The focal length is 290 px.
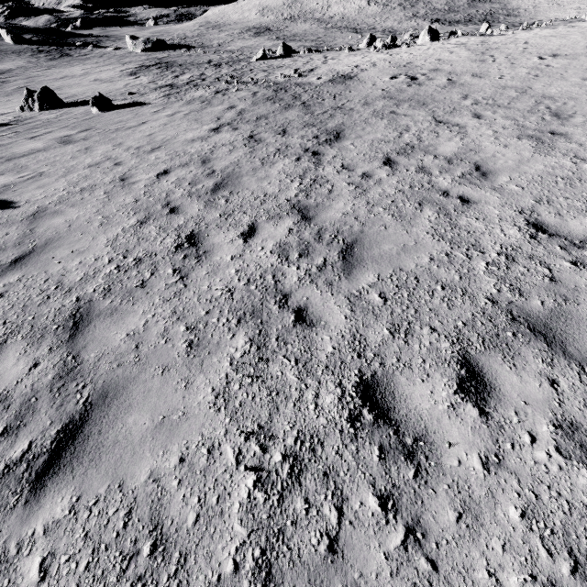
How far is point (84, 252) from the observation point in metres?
5.32

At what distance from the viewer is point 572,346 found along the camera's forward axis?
319cm

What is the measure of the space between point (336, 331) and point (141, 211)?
516cm

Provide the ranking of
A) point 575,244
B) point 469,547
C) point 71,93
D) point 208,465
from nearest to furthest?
point 469,547
point 208,465
point 575,244
point 71,93

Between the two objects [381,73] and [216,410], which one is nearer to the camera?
[216,410]

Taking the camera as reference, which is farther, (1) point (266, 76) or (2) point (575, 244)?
(1) point (266, 76)

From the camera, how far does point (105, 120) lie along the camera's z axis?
13.7m

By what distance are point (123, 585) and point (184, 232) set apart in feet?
15.8

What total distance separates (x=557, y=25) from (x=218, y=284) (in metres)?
27.4

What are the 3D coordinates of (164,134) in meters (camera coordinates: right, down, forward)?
(-4.70, -5.80, 10.70)

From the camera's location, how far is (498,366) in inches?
123

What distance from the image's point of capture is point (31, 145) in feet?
36.8

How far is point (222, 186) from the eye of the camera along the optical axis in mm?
6914

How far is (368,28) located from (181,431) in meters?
79.6

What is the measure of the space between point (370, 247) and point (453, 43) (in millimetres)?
24599

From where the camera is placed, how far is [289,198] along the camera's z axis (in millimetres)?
6207

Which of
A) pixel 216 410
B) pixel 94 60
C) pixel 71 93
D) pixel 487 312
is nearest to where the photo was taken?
pixel 216 410

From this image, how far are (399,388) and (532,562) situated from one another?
1459mm

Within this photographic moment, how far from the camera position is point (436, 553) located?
2.15m

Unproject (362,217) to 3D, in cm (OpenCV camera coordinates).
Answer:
(128, -140, 543)

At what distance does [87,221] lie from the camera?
6164 millimetres

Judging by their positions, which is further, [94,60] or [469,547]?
[94,60]

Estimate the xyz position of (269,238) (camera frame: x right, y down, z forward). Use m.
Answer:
(-0.43, -0.98, 5.21)
